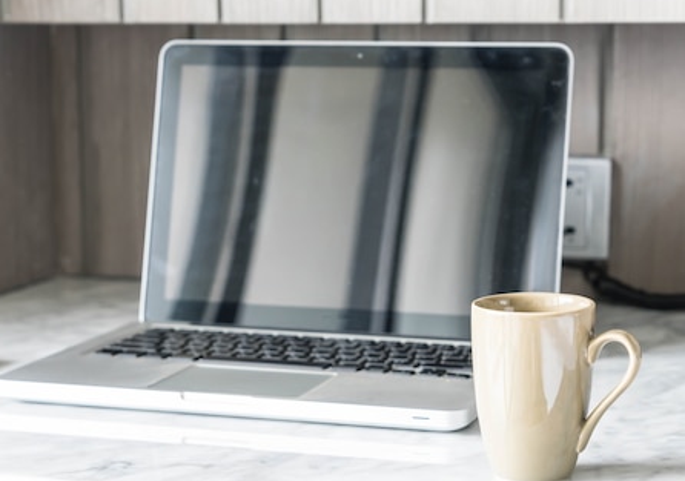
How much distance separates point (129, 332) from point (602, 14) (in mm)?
521

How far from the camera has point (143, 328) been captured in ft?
4.13

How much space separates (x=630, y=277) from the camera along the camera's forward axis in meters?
1.43

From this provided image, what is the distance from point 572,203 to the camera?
1.43m

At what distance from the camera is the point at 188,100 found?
1.29 m

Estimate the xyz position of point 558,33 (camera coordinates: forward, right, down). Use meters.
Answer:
(1.41, 0.23, -0.22)

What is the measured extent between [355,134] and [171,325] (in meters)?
0.25

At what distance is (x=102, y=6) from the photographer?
1343 millimetres

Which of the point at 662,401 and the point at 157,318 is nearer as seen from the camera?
the point at 662,401

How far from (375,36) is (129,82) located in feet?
0.98

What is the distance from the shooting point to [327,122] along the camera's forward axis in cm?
126

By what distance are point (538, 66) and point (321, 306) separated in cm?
29

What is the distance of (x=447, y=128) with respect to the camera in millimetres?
1223

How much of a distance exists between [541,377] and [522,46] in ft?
1.46

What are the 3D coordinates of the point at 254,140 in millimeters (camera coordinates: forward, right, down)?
(1274, -85, -96)

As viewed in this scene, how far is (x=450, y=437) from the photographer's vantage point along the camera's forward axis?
3.12 ft

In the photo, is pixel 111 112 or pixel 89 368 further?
pixel 111 112

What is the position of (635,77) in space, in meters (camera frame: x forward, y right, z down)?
(1.40, 0.31, -0.17)

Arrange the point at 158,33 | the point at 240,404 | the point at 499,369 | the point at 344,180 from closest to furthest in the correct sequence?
1. the point at 499,369
2. the point at 240,404
3. the point at 344,180
4. the point at 158,33

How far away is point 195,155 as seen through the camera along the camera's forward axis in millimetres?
1282

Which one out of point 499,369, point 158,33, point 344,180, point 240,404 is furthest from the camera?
point 158,33

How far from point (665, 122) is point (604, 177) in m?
0.08
